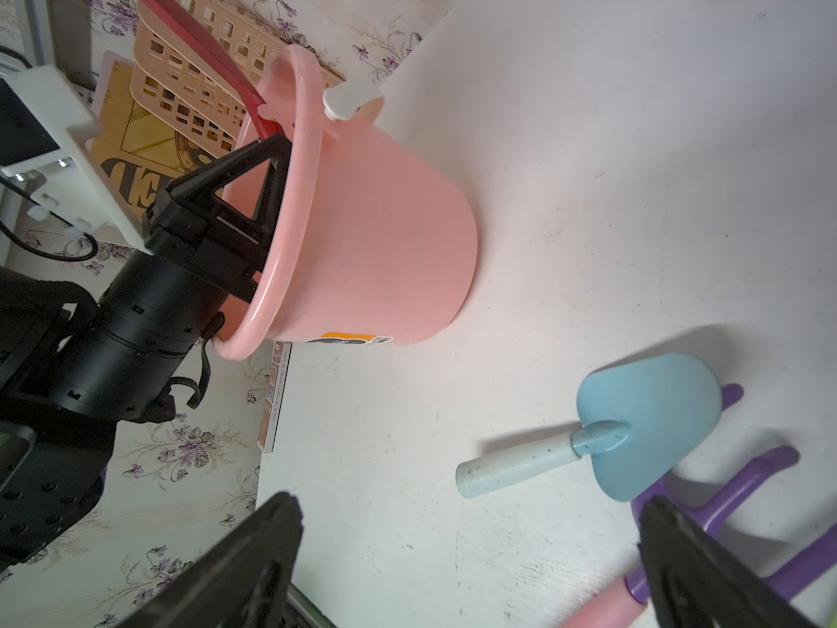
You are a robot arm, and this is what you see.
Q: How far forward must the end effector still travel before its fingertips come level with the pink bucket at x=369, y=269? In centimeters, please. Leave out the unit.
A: 17.5
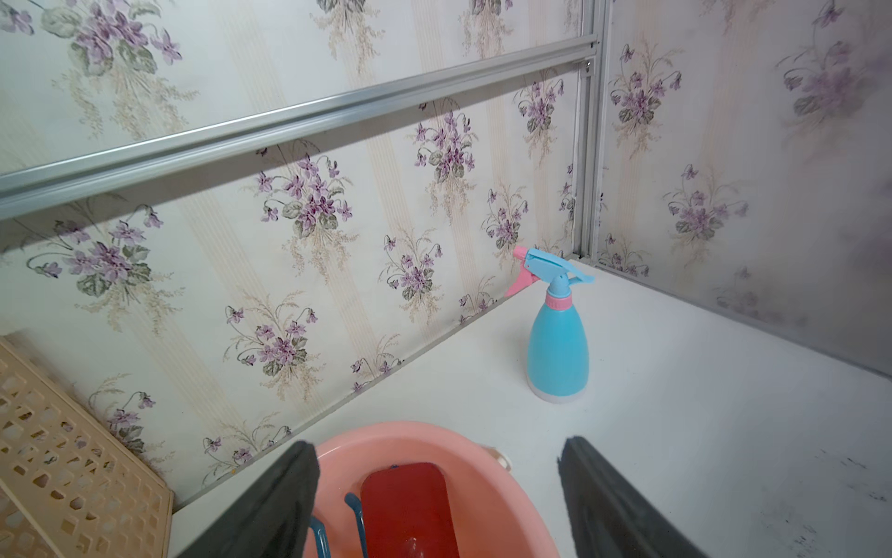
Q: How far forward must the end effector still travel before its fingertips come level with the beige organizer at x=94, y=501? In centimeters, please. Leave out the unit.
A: 12.1
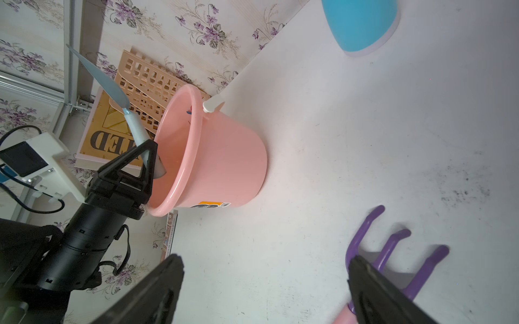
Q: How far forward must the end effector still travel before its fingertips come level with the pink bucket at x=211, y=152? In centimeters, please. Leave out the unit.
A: 19.0
